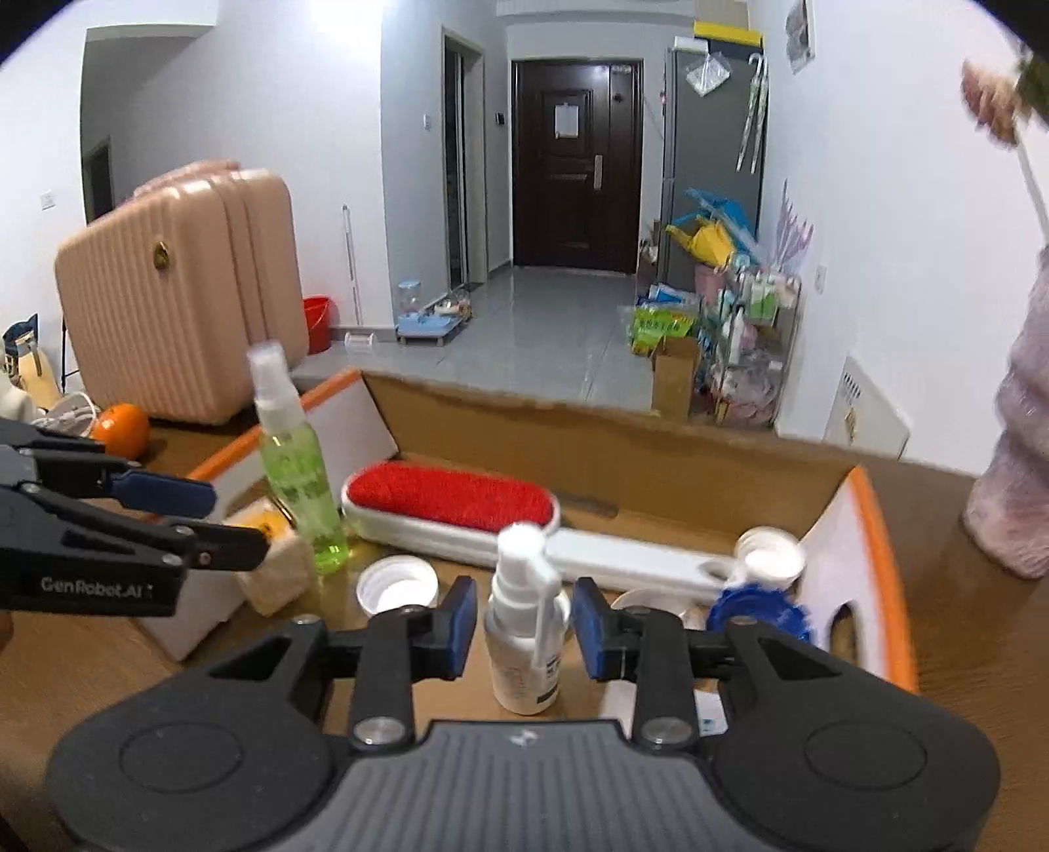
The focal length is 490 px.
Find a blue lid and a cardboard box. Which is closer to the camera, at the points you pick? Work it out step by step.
Blue lid: at (766, 605), depth ~ 21.0 cm
Cardboard box: at (675, 362), depth ~ 181.8 cm
Depths: 21.0 < 181.8
Answer: blue lid
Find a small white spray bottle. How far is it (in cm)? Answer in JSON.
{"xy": [526, 625], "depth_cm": 13.1}
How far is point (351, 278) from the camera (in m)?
2.500
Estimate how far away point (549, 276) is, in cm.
408.0
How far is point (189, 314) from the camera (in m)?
0.314
